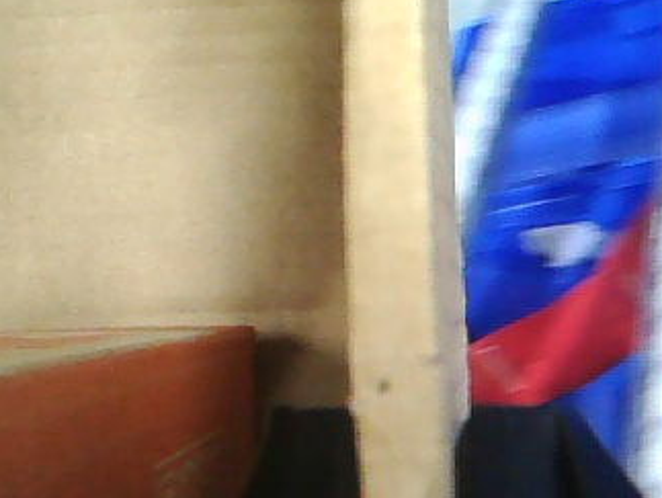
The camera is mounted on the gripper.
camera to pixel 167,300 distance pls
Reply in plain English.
The estimated depth of pixel 167,300 from the camera is 27.0 cm.

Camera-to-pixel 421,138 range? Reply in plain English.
The camera is separated from pixel 421,138 by 9.5 cm.

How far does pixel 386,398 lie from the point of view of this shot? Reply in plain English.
In this image, the depth of pixel 386,398 is roughly 9.5 cm.

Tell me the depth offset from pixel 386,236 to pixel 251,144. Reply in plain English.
The distance from the camera to pixel 251,144 minus the distance to pixel 386,236 comes out to 17.6 cm.

